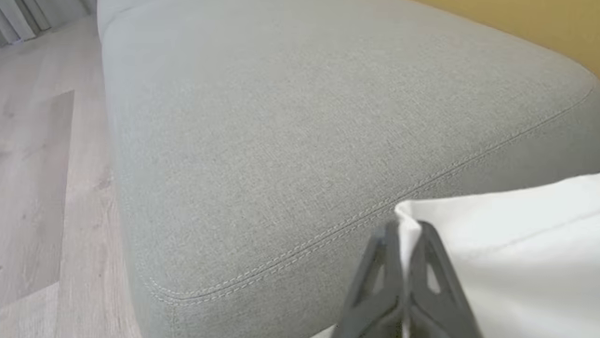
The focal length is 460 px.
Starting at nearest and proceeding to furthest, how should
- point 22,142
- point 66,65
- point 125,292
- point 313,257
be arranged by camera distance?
point 313,257, point 125,292, point 22,142, point 66,65

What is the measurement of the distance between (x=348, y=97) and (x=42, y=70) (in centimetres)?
231.3

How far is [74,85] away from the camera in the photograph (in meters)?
2.115

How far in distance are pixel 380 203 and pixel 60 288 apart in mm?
850

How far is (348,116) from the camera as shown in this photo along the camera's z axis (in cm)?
49.0

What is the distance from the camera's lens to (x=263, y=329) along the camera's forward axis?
389 millimetres

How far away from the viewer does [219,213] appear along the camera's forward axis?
0.438 m

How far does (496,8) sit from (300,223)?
19.38 inches

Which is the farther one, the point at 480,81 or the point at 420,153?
the point at 480,81

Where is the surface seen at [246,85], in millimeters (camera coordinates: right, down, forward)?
(-65, -106, 618)

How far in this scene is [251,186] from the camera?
0.450 m

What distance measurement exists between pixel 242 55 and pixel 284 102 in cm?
20.1

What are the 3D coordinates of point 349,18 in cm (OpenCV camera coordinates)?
(8.2, -24.5, 75.5)

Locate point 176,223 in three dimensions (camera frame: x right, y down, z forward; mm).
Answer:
(-111, 51, 454)

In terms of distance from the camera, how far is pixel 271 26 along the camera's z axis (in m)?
0.802

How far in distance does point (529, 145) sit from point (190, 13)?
80.0 cm

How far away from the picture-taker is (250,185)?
1.477ft

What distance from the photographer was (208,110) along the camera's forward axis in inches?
23.41

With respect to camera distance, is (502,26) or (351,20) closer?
(502,26)

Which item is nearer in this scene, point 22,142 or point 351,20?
point 351,20

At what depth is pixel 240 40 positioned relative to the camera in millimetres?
779

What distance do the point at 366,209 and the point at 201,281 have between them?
5.96 inches

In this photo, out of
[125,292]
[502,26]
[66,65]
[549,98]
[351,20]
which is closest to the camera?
[549,98]
